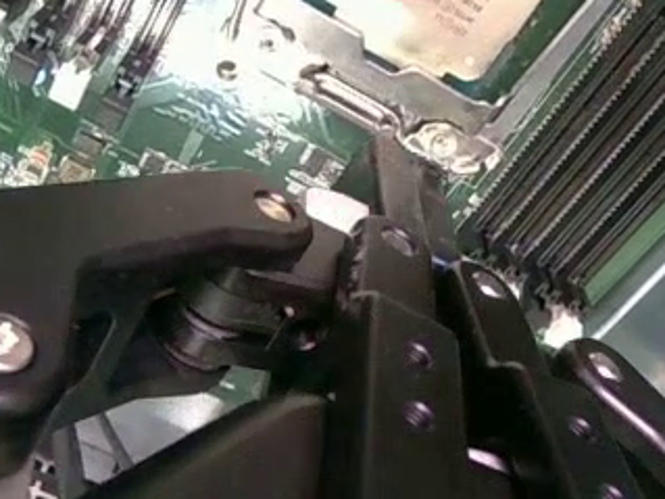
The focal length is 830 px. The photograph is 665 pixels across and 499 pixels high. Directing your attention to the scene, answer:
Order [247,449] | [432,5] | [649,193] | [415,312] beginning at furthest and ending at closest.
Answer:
[649,193] > [432,5] > [415,312] > [247,449]

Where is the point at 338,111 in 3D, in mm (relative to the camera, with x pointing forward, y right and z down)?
(196, 1, -33)

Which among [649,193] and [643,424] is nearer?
[643,424]

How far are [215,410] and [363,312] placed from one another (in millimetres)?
191

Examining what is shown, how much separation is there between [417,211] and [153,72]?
0.085m

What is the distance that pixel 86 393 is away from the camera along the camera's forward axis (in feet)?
0.316

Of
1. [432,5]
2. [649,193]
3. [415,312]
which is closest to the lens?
[415,312]

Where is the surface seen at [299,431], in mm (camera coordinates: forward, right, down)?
(83, -3, 18)

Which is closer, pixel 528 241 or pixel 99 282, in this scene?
pixel 99 282

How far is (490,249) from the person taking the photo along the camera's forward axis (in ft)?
0.699

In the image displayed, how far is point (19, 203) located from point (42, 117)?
0.415 feet

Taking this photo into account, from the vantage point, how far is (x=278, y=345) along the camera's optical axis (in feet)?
0.376

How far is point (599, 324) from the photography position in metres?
0.228

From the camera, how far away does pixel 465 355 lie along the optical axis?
4.41 inches

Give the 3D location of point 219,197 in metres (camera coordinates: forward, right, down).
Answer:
(0.110, -0.015, -0.007)

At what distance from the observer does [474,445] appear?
104 millimetres

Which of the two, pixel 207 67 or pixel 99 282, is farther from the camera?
pixel 207 67

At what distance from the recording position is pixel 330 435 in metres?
0.082

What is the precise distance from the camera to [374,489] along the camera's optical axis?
0.232ft

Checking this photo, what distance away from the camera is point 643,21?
0.607 ft

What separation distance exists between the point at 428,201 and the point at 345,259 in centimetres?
3.5

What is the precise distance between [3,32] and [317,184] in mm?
82

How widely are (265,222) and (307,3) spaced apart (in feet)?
0.279
